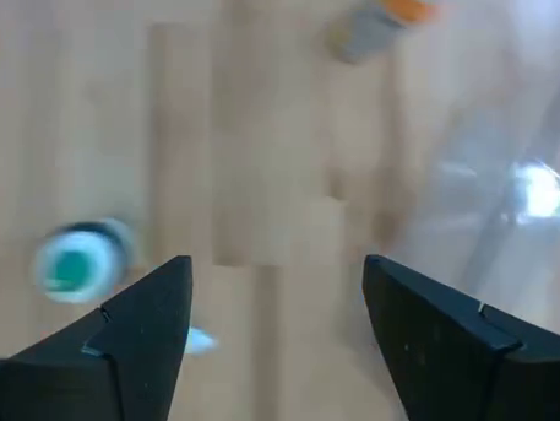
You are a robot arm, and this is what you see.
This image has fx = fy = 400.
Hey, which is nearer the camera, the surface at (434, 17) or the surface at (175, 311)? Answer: The surface at (175, 311).
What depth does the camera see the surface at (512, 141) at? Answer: Approx. 12.7 inches.
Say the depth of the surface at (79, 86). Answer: Approx. 9.2 inches.
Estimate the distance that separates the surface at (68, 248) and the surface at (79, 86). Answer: Approx. 5.1 inches.
